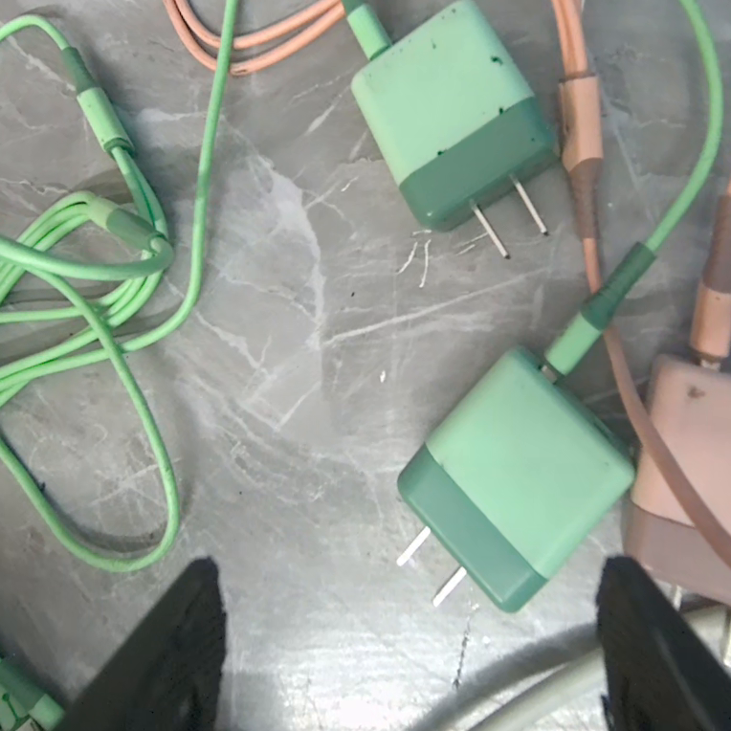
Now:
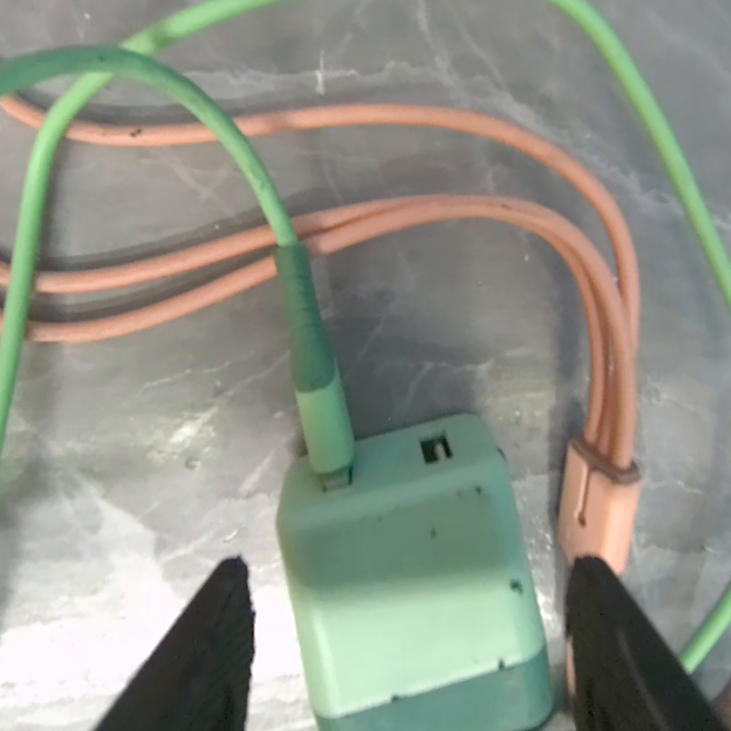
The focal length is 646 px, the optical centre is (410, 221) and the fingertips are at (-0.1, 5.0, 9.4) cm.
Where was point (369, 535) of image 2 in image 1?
[398, 62]
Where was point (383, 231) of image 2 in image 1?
out of view
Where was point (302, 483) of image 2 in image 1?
[363, 65]
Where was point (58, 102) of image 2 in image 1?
out of view
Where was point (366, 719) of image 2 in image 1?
[426, 172]
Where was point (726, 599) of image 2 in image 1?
[693, 176]
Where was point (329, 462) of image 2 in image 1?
[372, 48]
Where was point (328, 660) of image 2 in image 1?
[391, 141]
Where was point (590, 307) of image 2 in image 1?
out of view
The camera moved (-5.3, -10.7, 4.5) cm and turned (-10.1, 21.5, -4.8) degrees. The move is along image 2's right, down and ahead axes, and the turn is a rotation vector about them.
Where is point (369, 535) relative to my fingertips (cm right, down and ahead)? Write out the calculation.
Same point in image 1: (398, 62)
Lens distortion: small
With the camera's turn undone = (398, 62) rotated by (10.1, -21.5, 4.8) degrees = (153, -97)
Shift in y = -97 - 535 = -632 px
Pixels from centre = -97 - 221 = -318 px
Depth = (focal length · move down - pixels from centre · move ahead) / shift = (646 · (-10.7) - (-318) · 4.5) / (-632) = (-6912.2 - (-1431)) / (-632) = -5481.2 / (-632) = 8.7 cm
Right of the camera ≈ -0.5 cm
Down from the camera ≈ 4.0 cm
Offset = (right, down, depth) - fingertips = (-0.5, 4.0, 8.7) - (-0.1, 5.0, 9.4) = (-0.4, -1.0, -0.7) cm
Would closing now pinch that exact spot? maybe
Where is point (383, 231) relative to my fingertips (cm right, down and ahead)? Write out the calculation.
Same point in image 1: out of view, so can't triangulate
Depth by eye ≈ 11.5 cm
Right of the camera = (x - centre x) · depth / focal length = (383 - 410) · 11.5 / 646 = -0.5 cm
Down from the camera = (y - centre y) · depth / focal length = (231 - 221) · 11.5 / 646 = 0.2 cm
Offset = (right, down, depth) - fingertips = (-0.5, 0.2, 11.5) - (-0.1, 5.0, 9.4) = (-0.4, -4.8, 2.1) cm
Would closing now pinch that exact spot? no
